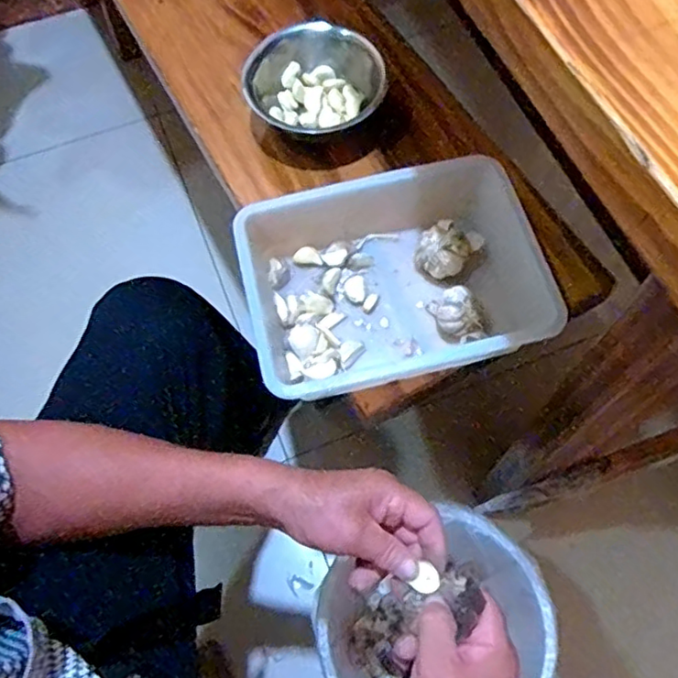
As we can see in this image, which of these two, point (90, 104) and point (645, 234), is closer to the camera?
point (645, 234)

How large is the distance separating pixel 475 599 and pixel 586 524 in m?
0.607

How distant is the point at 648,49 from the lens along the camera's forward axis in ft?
1.002

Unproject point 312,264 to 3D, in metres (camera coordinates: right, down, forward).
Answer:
(-0.027, -0.078, 0.643)

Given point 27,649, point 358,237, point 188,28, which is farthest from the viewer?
point 188,28

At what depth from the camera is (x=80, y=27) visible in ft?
4.743

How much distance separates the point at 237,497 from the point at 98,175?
1.044 m

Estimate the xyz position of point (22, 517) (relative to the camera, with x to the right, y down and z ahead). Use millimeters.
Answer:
(-219, 124, 428)

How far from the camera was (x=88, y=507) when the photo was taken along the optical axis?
43.9 centimetres

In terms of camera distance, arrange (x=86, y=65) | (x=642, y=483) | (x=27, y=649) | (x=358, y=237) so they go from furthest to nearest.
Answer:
1. (x=86, y=65)
2. (x=642, y=483)
3. (x=358, y=237)
4. (x=27, y=649)

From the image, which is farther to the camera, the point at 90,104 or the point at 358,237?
the point at 90,104

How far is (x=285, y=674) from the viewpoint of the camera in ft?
2.821

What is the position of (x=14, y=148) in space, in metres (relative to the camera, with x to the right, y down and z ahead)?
(-0.677, -0.396, 1.285)

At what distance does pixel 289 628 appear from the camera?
0.884m

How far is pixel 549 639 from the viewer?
2.019ft

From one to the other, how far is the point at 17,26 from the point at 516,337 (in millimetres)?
1453

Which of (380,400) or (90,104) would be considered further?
(90,104)

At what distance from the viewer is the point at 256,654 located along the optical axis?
86.9 centimetres

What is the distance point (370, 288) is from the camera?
24.86 inches

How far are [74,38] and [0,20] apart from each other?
165 millimetres

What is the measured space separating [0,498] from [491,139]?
61.8 centimetres

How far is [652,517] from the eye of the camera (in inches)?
36.80

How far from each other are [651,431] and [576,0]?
0.606 meters
